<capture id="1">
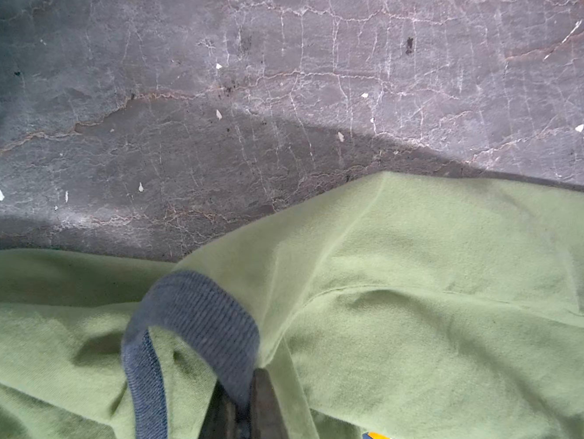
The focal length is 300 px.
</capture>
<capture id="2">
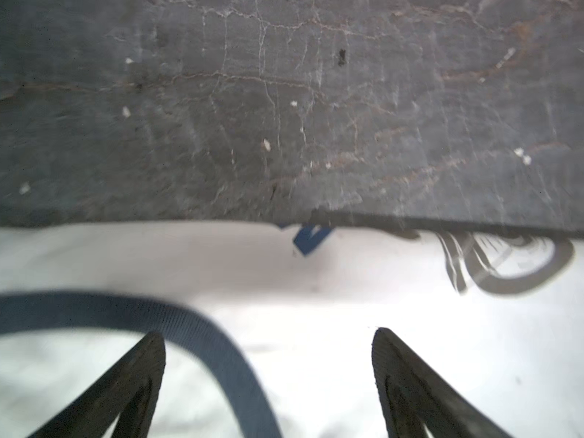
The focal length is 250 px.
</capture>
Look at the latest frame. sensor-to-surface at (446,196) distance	15.6 centimeters
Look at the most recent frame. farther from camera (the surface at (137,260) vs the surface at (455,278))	The surface at (455,278)
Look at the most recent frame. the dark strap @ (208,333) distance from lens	12.1 centimeters
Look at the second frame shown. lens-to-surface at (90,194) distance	11.2 centimeters
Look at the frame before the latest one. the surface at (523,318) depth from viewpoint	20.3 centimeters
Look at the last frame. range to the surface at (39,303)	10.4 centimeters
